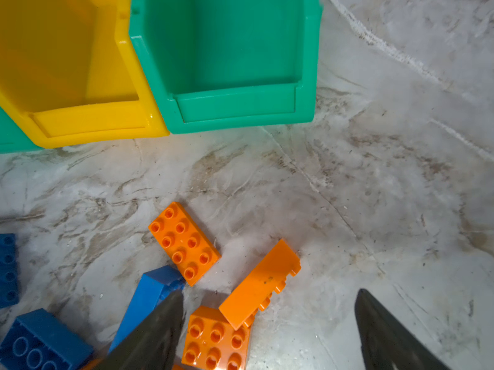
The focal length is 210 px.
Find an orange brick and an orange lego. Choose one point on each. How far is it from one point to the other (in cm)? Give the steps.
Orange brick: pixel (178, 234), depth ~ 18.1 cm
Orange lego: pixel (265, 280), depth ~ 14.8 cm
Gap across the image ~ 8.0 cm
Depth gap = 18.1 - 14.8 = 3.3 cm
Total distance = sqrt(gap across the image**2 + depth gap**2) = sqrt(8.0**2 + 3.3**2) = 8.7 cm
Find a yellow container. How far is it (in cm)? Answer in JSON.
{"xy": [61, 72], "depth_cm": 19.9}
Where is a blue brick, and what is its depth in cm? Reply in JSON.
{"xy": [40, 344], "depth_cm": 16.9}
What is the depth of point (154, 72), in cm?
14.7
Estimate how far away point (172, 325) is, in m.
0.084
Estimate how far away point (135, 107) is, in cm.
16.5
